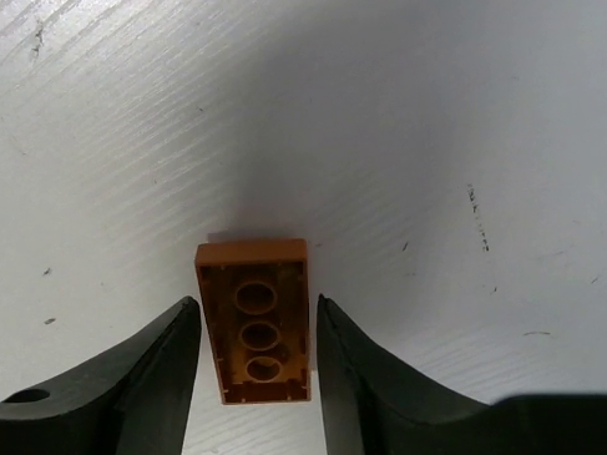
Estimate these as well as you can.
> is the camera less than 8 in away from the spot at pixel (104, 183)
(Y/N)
Y.
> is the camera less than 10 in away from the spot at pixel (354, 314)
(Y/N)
Y.
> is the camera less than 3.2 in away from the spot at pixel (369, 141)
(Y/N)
N.
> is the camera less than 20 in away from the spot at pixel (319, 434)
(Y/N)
Y.
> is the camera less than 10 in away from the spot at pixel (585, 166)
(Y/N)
Y.
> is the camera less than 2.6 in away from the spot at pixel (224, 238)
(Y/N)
N.
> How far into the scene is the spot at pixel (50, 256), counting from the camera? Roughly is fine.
6 in.
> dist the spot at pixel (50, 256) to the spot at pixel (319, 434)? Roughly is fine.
5 in.
